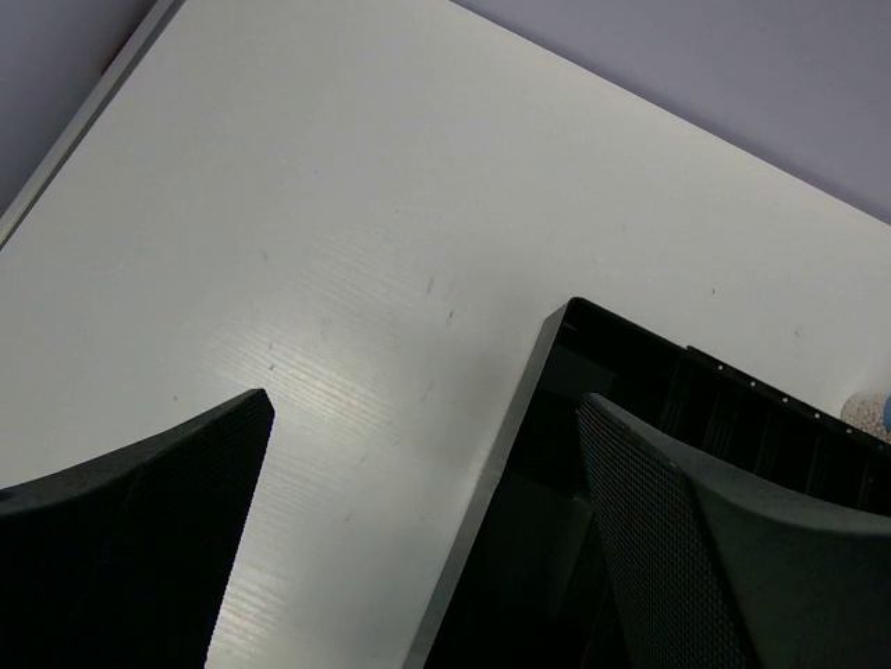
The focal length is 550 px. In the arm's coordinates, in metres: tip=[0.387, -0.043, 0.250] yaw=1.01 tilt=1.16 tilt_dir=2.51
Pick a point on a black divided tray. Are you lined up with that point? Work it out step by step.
Black divided tray: at (533, 605)
Where the gripper would land if it went straight down: (376, 455)
Error right in the image ≈ 0.110 m
Error up in the image ≈ -0.096 m
Image right, in the arm's axes = (cos(yaw), sin(yaw)) = (cos(1.01), sin(1.01)) = (0.532, 0.847)
Image up, in the arm's axes = (-sin(yaw), cos(yaw)) = (-0.847, 0.532)
Move = error right · image right + error up · image up = 0.110 · (0.532, 0.847) + (-0.096) · (-0.847, 0.532) = (0.140, 0.042) m
Target = tip + move = (0.387, -0.043) + (0.140, 0.042) = (0.527, -0.001) m
Distance to move = √(0.140² + 0.042²) = 0.146 m
Lined up (within 0.02 m)? 0.146 ≥ 0.02, so no
